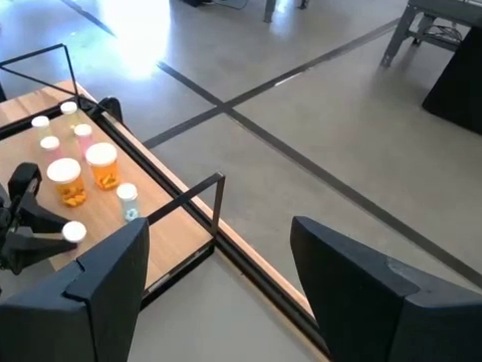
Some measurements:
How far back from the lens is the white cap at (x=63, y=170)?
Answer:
Estimated at 46.0 cm.
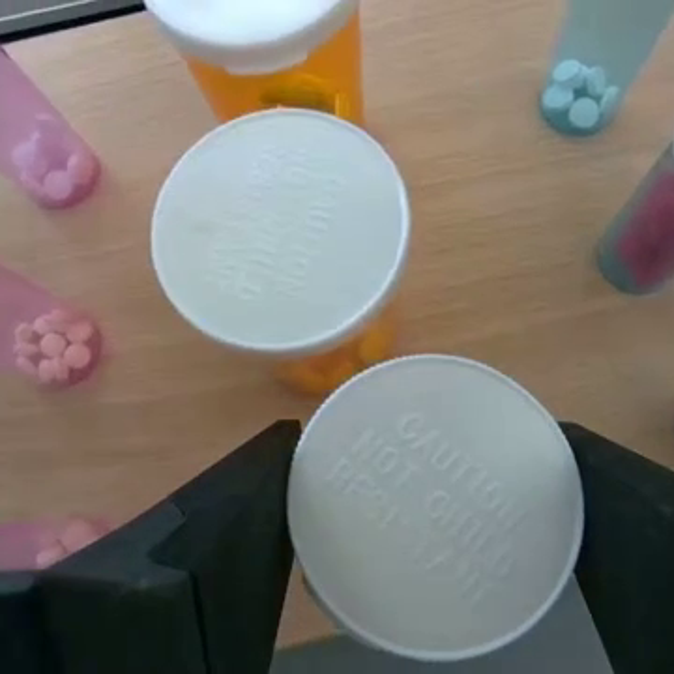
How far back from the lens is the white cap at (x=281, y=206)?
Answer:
Estimated at 10.3 cm.
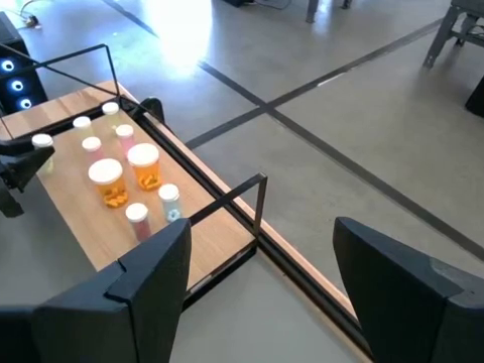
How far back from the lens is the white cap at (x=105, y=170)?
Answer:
Estimated at 45.7 cm.
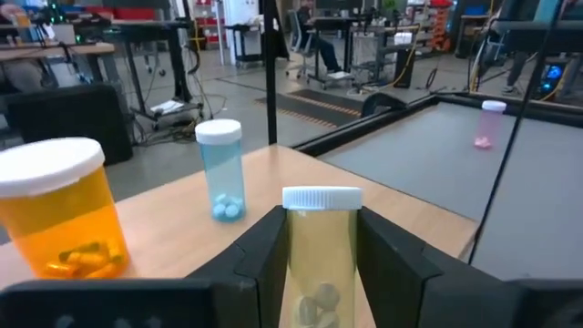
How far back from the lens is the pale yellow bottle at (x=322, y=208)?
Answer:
Estimated at 9.4 cm.
